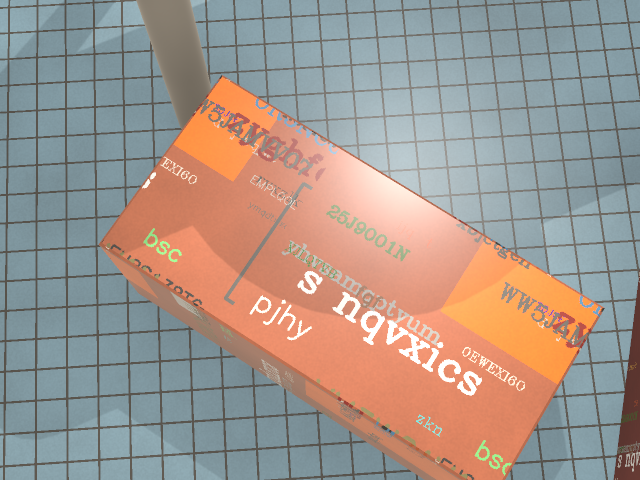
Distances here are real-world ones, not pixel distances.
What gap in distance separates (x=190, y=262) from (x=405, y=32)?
0.148m

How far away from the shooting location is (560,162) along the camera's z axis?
1.233 feet

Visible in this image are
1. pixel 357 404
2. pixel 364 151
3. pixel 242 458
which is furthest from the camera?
pixel 364 151

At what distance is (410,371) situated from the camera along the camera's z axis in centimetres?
28.4

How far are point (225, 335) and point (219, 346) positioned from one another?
0.159ft

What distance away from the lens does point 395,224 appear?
0.967 feet

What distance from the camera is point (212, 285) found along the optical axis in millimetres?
290

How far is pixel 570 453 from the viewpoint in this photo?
0.349 meters

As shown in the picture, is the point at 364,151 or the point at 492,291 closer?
the point at 492,291

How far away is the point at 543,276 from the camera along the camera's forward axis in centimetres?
29.1

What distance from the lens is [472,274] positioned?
0.291 metres

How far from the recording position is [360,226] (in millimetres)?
294

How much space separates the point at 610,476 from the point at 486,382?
9.3cm

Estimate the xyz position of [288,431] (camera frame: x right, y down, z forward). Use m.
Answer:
(-0.011, 0.067, 0.350)

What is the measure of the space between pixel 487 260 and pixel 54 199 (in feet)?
0.549

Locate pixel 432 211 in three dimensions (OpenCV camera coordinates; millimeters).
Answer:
(33, -8, 296)

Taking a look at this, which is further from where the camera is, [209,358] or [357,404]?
[209,358]

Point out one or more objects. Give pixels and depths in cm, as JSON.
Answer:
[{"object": "box", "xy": [350, 289], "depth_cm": 29.0}]
